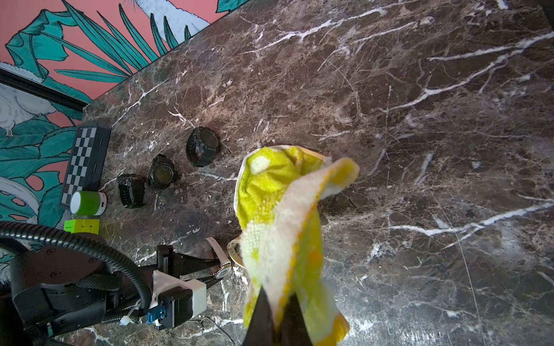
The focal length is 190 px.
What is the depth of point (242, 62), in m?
0.414
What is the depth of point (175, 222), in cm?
42.7
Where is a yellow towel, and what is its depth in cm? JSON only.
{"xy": [285, 272], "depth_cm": 7.4}
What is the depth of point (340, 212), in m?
0.287
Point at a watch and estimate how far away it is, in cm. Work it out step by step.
Pixel: (202, 143)
Edges: (191, 162), (212, 130)
Size in the image = √((212 − 191)² + (162 − 130)²) = 38 px
True size ≈ 7.7 cm
Depth = focal length × true size ÷ size in the image = 190 × 7.7 ÷ 38 = 38.5 cm
